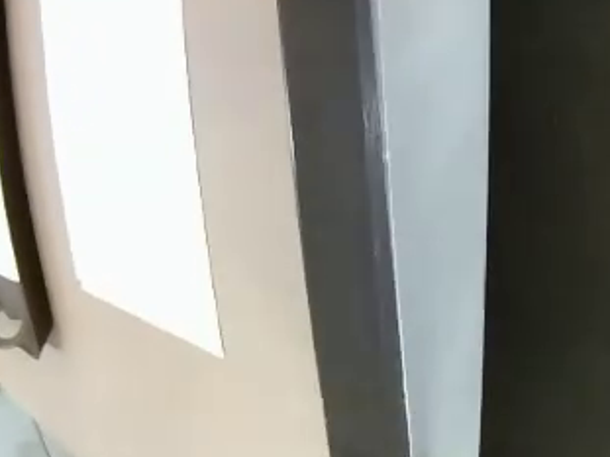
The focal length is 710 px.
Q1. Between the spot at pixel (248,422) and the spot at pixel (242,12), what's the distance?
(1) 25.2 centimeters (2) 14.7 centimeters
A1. (1) 25.2 centimeters

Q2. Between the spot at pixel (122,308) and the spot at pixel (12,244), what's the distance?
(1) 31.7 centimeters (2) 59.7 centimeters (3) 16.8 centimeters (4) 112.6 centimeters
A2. (3) 16.8 centimeters

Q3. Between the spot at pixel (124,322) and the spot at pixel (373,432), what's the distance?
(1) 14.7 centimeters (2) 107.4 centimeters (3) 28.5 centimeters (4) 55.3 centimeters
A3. (3) 28.5 centimeters

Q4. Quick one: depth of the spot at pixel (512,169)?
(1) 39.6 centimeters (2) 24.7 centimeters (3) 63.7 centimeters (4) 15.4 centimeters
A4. (2) 24.7 centimeters

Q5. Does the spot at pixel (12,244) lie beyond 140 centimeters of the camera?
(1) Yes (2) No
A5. (2) No

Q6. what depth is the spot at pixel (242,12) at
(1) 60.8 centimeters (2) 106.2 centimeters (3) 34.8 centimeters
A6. (3) 34.8 centimeters

